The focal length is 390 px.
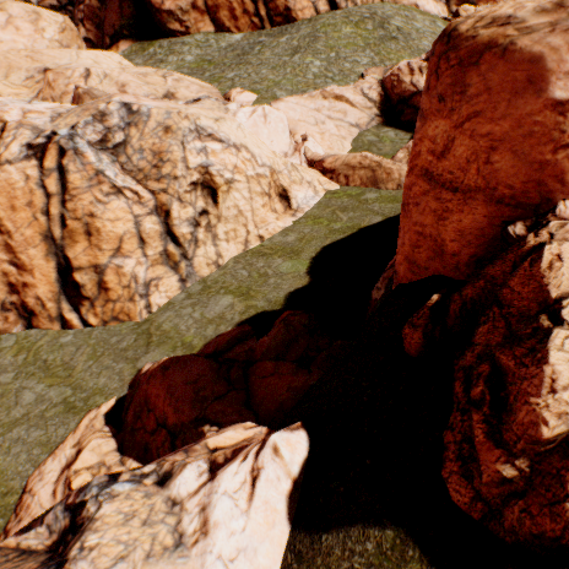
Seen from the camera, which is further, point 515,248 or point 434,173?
point 434,173

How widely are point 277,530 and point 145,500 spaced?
1.85 m

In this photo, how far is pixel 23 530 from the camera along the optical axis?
630 centimetres

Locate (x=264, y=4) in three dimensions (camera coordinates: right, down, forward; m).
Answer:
(-2.50, -35.29, 46.98)

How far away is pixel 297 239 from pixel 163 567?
15.0 m

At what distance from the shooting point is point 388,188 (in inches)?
823

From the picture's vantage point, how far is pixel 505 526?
13.0 feet

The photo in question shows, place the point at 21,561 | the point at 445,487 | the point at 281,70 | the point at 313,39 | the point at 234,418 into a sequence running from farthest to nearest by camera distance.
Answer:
the point at 313,39 → the point at 281,70 → the point at 234,418 → the point at 21,561 → the point at 445,487

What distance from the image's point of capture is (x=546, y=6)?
14.1 feet

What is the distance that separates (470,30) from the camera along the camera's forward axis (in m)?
4.83

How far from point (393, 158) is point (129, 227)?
16.1 metres

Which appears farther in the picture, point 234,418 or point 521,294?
point 234,418

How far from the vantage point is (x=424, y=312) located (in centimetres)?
553

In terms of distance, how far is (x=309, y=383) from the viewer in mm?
9980

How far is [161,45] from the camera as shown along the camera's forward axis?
48716 mm

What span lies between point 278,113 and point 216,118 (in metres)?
6.64

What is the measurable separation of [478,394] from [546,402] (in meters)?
0.82

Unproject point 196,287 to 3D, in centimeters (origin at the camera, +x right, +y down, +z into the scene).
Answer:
(-372, 5, 1753)

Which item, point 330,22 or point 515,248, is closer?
point 515,248

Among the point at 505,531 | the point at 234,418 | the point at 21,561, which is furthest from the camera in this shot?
the point at 234,418

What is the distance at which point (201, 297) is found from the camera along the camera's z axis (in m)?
16.9

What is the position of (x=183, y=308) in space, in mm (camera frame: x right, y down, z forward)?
(-4022, 887, 16540)

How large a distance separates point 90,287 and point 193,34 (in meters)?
45.2
